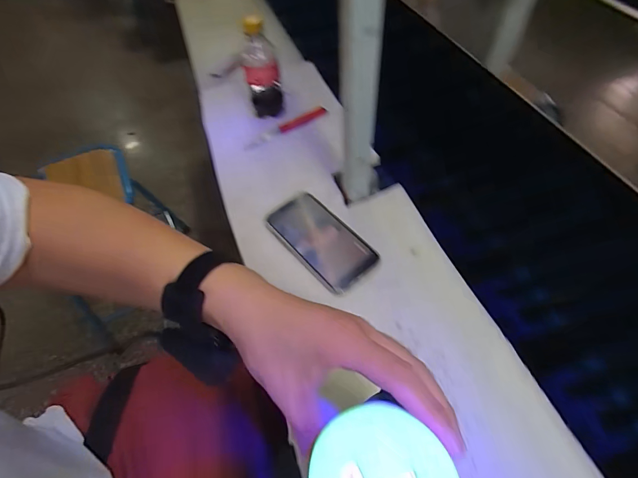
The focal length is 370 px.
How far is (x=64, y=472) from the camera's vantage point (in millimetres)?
340

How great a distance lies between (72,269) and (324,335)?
222 millimetres

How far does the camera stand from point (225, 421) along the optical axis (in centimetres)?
57.3

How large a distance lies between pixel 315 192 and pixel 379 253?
5.47 inches

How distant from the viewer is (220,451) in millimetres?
549

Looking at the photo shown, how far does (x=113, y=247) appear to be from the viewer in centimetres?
30.0

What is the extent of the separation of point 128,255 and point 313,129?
428mm

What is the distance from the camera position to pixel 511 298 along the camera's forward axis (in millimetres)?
516

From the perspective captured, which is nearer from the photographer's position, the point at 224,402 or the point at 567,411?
the point at 567,411

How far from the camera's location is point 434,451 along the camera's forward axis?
18.6 cm

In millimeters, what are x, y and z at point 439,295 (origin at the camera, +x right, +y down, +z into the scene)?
(145, 68, 440)

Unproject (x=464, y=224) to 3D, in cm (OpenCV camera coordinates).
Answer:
(23.1, -2.3, 58.3)

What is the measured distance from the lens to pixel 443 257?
462 millimetres

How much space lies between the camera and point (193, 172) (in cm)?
179.4

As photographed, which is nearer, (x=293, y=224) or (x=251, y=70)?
(x=293, y=224)

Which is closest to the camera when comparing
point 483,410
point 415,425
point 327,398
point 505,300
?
point 415,425

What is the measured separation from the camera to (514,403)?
1.212ft

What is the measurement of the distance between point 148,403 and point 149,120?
73.34 inches

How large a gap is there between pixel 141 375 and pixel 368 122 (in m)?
0.491

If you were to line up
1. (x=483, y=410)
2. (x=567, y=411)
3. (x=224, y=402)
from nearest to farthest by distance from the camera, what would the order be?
1. (x=483, y=410)
2. (x=567, y=411)
3. (x=224, y=402)

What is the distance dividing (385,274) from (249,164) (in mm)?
300

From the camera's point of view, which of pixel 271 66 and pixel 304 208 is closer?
pixel 304 208

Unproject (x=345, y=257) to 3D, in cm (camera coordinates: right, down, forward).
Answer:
(3.4, 2.5, 47.7)
